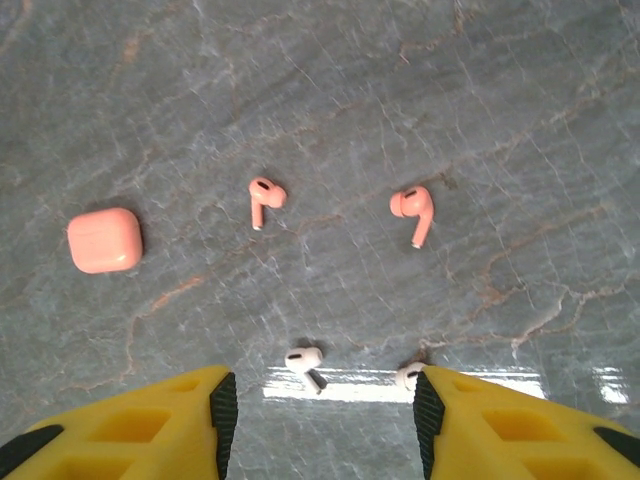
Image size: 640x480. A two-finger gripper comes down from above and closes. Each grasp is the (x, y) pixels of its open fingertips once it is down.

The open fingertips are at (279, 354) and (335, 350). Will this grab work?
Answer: Yes

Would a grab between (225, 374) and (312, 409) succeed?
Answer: No

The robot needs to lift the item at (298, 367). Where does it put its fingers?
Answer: [[275, 364], [341, 345]]

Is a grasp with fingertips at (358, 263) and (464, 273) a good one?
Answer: No

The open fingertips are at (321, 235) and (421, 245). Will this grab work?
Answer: No

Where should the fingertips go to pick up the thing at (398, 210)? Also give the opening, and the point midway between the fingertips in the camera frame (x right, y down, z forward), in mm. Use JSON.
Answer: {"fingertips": [[360, 207], [468, 211]], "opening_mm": 58, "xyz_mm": [48, -15, 213]}

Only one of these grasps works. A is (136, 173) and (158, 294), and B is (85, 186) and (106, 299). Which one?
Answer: B

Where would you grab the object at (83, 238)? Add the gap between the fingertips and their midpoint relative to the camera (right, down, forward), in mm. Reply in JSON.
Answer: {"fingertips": [[106, 195], [121, 283]], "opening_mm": 66, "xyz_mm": [-157, 2, 290]}

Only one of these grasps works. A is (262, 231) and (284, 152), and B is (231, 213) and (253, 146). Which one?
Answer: A

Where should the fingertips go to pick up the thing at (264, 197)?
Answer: [[265, 220], [280, 163]]

